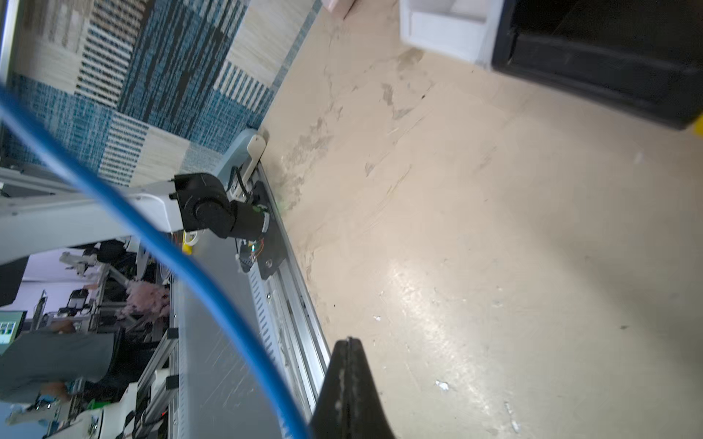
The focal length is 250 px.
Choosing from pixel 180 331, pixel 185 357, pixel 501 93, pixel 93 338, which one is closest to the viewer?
pixel 501 93

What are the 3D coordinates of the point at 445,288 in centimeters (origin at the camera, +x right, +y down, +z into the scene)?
(8.8, 6.1, 22.2)

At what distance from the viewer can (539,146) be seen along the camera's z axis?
0.195 metres

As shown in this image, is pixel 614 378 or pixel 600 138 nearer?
pixel 614 378

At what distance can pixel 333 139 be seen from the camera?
0.385 meters

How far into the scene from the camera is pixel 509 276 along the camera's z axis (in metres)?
0.191

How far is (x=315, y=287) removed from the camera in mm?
343

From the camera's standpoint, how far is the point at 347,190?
338mm

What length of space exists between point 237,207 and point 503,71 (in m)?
0.397

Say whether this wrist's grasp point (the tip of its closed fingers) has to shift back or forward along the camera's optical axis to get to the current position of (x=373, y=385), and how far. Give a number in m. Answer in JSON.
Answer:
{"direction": "back", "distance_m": 0.023}

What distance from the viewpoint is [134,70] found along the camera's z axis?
0.503m

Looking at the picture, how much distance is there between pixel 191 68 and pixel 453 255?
2.086 ft

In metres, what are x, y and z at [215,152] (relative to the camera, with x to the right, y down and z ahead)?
(-0.362, -0.165, 0.674)

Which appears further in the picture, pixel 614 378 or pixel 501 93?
pixel 501 93

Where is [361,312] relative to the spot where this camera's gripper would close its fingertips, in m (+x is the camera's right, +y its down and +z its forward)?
(0.017, 0.051, 0.186)

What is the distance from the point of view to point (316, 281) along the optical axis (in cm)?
34.4

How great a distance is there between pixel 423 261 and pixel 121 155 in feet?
2.370

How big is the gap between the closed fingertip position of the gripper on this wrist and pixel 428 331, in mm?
158

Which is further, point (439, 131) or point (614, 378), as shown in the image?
point (439, 131)

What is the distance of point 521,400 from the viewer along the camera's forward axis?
0.563 feet

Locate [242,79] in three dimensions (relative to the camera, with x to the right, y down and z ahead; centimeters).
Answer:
(-25.3, -30.9, 59.5)

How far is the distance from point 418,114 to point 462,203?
0.114 m

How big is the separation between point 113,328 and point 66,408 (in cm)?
54.7

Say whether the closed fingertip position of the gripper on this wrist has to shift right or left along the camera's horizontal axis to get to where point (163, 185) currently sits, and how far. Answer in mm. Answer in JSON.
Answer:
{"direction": "left", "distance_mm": 265}

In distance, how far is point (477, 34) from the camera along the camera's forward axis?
20.4 centimetres

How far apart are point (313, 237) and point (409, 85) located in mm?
228

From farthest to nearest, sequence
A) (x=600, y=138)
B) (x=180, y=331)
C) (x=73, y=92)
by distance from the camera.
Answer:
(x=180, y=331) > (x=73, y=92) > (x=600, y=138)
